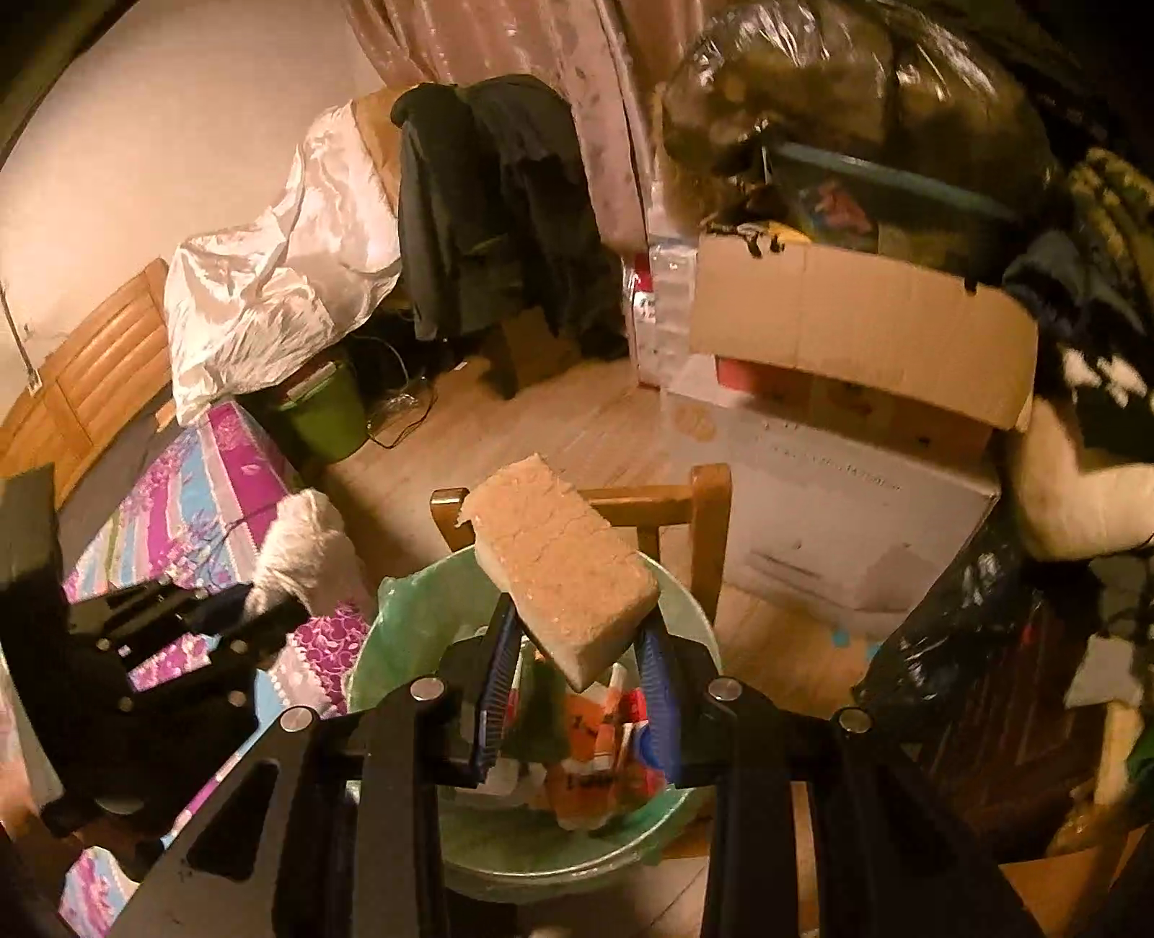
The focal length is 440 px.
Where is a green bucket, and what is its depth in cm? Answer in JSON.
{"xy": [326, 418], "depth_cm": 128.6}
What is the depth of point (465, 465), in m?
1.28
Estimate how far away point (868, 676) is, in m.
0.56
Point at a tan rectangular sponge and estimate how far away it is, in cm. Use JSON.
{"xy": [583, 591], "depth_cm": 9.9}
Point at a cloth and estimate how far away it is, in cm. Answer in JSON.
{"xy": [262, 294], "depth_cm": 105.7}
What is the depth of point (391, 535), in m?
1.13
